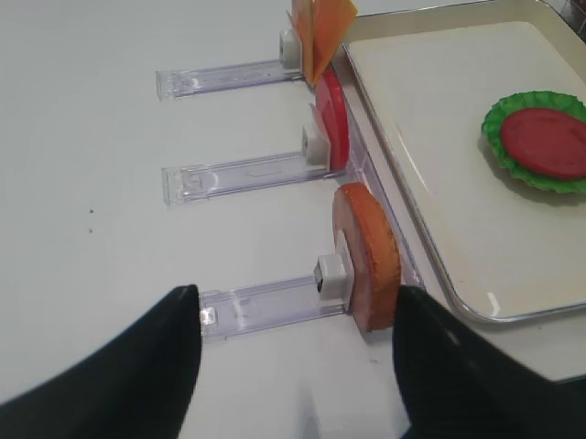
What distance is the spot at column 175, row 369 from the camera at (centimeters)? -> ~9.8 centimeters
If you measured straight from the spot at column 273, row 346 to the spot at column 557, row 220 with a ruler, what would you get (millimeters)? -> ~252 millimeters
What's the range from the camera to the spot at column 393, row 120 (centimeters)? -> ~44.2 centimeters
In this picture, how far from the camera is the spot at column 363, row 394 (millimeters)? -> ~297 millimeters
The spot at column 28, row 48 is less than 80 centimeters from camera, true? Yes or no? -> Yes
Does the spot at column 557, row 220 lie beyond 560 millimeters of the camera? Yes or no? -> No
